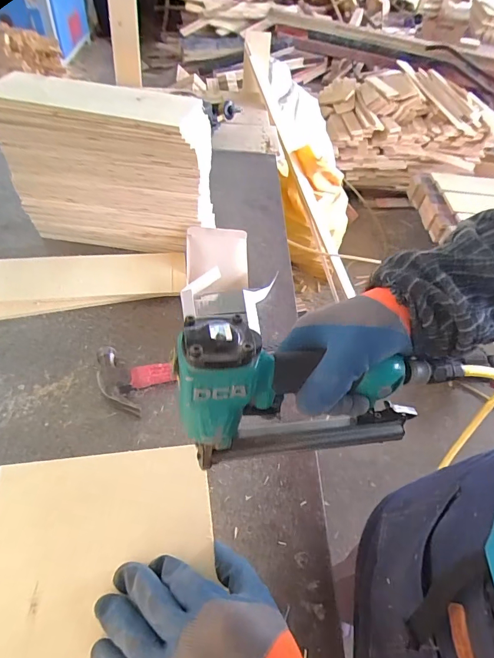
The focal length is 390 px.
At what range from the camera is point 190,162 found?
0.671 meters

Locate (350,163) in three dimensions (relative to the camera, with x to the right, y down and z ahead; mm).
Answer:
(584, -928, 2246)

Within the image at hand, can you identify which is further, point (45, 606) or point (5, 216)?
point (5, 216)

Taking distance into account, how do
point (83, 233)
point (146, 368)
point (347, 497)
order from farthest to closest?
1. point (347, 497)
2. point (83, 233)
3. point (146, 368)

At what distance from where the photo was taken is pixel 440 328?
325mm

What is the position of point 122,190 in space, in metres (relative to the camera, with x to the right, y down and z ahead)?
(-0.230, -0.254, 0.727)

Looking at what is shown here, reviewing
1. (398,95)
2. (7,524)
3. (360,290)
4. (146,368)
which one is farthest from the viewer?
(398,95)

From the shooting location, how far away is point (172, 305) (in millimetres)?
715

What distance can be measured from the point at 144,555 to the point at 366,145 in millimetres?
2411

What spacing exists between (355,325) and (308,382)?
0.058 meters

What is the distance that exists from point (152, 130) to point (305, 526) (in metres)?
0.628

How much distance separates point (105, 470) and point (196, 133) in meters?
0.612

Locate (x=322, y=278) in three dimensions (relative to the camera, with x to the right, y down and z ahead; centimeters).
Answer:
(37.7, -24.7, 194.6)

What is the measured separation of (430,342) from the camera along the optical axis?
0.330 metres

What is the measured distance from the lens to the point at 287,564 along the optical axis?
458 millimetres

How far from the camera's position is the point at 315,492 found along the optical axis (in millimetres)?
523

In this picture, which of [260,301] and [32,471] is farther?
[260,301]

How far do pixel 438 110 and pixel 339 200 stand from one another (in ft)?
3.768

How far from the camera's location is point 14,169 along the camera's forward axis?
28.84 inches

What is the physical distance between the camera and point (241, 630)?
264 millimetres

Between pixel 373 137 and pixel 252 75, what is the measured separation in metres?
1.066

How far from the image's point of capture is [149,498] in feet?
1.216

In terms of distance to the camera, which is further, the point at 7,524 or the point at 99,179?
the point at 99,179
